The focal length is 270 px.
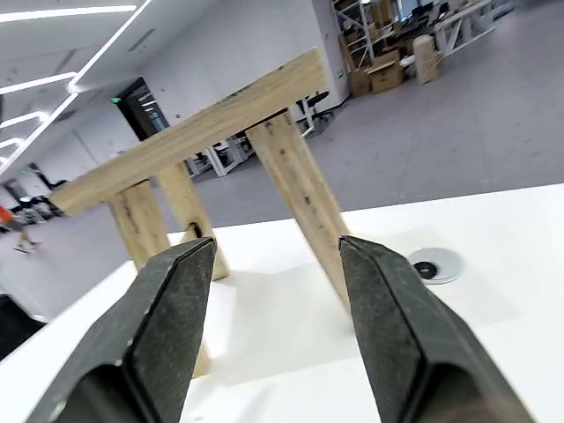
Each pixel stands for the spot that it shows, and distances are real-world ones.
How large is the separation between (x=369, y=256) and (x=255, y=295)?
1.131 feet

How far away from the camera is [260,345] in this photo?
0.31m

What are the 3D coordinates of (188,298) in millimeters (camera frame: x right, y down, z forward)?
(-26, 20, 76)

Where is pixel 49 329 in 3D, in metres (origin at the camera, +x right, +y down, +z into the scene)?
(-0.488, 0.214, 0.566)

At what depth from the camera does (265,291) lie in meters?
0.40

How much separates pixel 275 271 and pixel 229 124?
0.918 ft

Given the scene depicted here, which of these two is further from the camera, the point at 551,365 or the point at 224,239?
the point at 224,239

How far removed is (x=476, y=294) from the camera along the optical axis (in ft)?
0.89

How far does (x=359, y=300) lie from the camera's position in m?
0.08

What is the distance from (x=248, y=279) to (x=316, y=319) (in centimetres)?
15.8

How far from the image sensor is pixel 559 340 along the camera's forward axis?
207 millimetres

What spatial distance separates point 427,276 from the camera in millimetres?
312

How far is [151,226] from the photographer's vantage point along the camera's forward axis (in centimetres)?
26.3

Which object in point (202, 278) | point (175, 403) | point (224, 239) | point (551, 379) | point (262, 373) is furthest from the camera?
point (224, 239)

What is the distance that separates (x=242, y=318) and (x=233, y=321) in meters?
0.01

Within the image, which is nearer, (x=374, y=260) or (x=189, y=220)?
(x=374, y=260)

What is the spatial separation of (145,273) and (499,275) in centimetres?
33.8

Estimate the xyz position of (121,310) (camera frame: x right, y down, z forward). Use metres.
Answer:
(-0.035, 0.018, 0.059)

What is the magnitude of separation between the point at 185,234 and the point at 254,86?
0.27 metres

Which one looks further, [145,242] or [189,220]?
[189,220]

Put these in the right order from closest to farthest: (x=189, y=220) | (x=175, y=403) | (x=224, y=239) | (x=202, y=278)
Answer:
(x=175, y=403) < (x=202, y=278) < (x=189, y=220) < (x=224, y=239)

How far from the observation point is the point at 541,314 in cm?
23.0

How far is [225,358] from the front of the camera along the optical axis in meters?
0.32
